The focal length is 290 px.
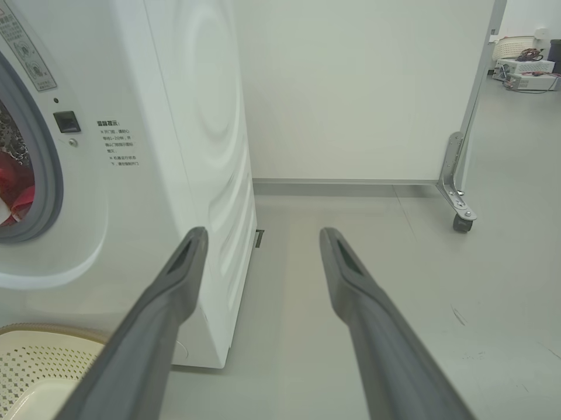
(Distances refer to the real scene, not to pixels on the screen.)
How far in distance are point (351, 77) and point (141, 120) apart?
27.93 inches

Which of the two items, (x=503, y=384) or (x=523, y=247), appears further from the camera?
(x=523, y=247)

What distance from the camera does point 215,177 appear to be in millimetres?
474

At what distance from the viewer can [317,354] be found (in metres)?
0.556

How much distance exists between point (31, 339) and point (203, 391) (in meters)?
0.325

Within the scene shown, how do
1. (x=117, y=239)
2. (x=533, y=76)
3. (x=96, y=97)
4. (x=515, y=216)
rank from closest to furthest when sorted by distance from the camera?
(x=96, y=97) < (x=117, y=239) < (x=515, y=216) < (x=533, y=76)

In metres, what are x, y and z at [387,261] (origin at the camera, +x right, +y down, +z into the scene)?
(0.281, 0.136, 0.781)

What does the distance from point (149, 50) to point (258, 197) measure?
84.3 centimetres

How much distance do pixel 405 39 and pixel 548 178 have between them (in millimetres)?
836

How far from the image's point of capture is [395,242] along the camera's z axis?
33.32 inches

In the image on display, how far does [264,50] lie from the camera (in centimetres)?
79.8

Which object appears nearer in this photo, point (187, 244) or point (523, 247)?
point (187, 244)

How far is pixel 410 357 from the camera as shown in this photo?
63mm

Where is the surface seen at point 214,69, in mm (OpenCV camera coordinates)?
(-111, -233, 477)

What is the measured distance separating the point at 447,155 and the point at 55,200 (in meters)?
1.003

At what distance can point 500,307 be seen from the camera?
0.645 m

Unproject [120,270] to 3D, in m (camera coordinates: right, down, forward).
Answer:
(-0.220, 0.082, 0.365)

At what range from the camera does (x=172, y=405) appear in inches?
18.15

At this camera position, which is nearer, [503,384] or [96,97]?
[96,97]

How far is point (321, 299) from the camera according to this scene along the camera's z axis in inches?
26.55

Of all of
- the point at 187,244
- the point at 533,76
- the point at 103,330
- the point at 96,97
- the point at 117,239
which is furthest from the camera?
the point at 533,76

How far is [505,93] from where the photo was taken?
2.298m

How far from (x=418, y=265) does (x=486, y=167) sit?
73.6cm
